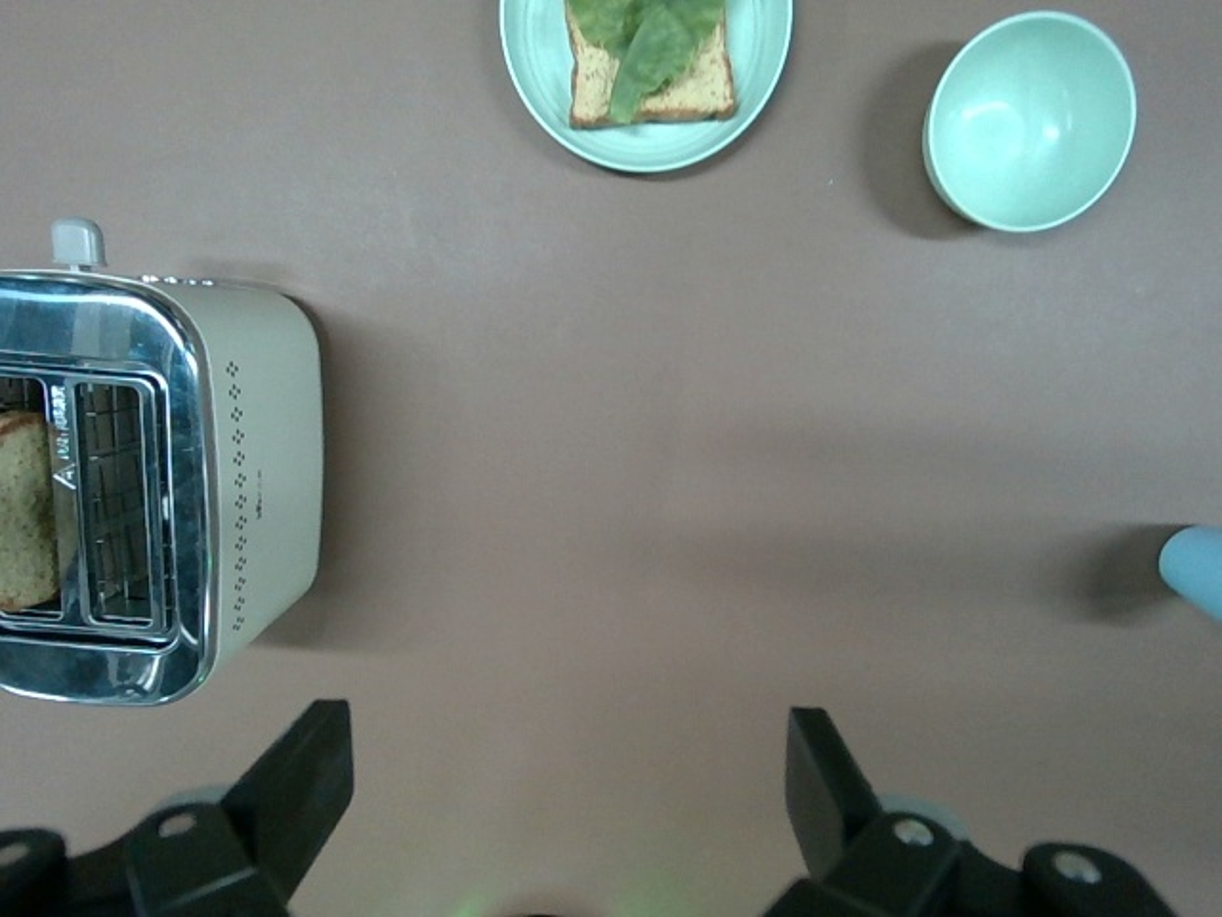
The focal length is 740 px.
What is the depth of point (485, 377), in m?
0.575
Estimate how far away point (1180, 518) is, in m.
0.591
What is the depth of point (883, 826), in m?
0.110
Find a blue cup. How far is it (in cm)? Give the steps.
Location: (1190, 562)
Opposite edges: (1190, 528), (1190, 600)
Apparent size = 600 - 528 = 72 px
Physical size ≈ 5.8 cm
Distance from the camera = focal length × physical size / apparent size = 740 × 5.8 / 72 = 59.6 cm
